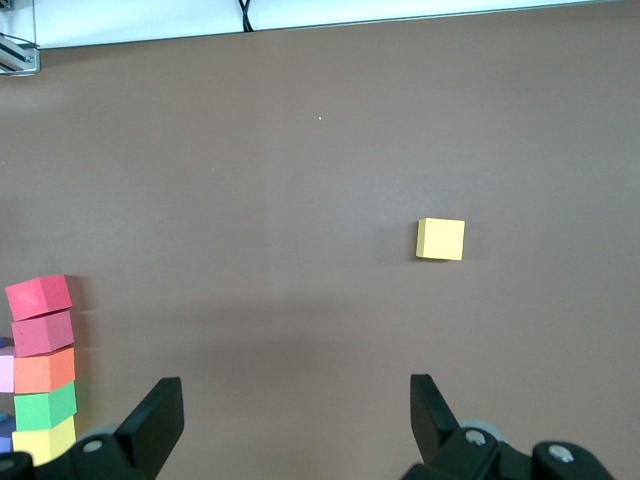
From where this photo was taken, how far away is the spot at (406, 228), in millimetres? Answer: roughly 667 millimetres
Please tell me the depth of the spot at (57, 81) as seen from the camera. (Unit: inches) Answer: roughly 27.7 inches
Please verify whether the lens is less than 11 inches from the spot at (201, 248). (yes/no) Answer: no
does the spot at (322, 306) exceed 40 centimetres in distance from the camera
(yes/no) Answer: yes
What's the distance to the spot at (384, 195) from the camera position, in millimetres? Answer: roughly 669 millimetres
